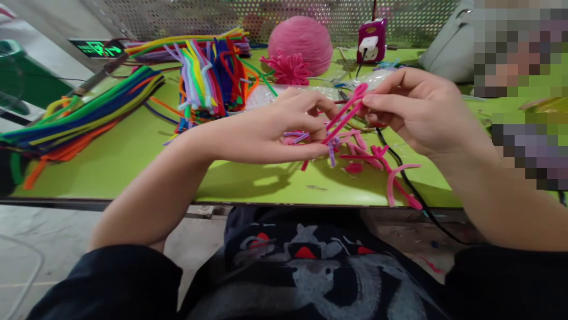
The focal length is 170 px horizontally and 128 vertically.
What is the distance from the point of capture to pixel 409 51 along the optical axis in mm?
473

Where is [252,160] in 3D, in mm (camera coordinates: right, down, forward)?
(-26, 1, 145)

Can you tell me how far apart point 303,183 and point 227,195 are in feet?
0.374

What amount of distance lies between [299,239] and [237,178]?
164 mm

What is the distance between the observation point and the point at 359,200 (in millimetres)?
220

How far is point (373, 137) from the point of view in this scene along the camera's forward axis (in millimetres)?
294

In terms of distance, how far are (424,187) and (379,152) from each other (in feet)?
0.304

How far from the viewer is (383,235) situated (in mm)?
887

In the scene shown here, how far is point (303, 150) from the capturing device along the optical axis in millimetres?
150

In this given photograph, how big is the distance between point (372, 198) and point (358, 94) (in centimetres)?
17.6

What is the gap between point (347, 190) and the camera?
0.754 feet

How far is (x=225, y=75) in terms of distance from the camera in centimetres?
35.8

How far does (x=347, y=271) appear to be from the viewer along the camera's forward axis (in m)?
0.173

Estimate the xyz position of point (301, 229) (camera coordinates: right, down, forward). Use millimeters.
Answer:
(32, 165, 290)

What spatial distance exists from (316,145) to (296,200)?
0.392ft

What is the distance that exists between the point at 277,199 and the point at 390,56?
1.958 ft

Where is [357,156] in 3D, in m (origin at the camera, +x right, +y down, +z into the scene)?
(0.122, -0.008, 0.267)

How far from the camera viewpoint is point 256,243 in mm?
263
